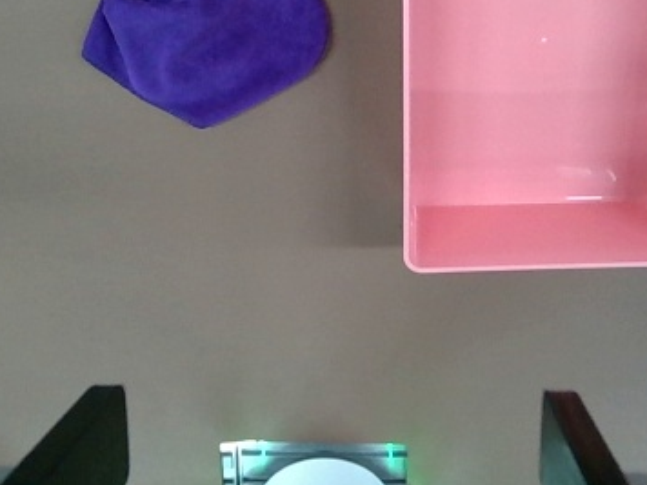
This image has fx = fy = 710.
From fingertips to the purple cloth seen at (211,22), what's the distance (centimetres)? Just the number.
44.4
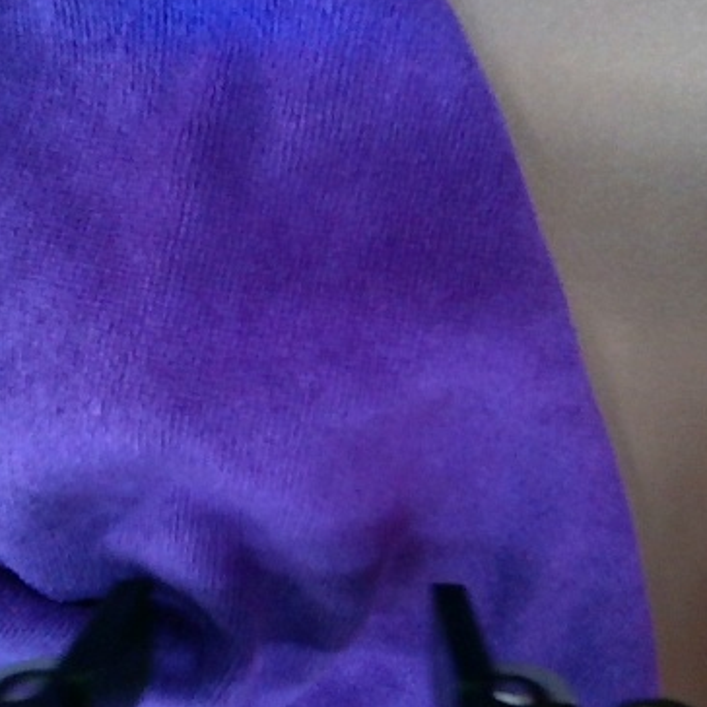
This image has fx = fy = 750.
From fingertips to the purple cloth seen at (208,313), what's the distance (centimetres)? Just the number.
7.8
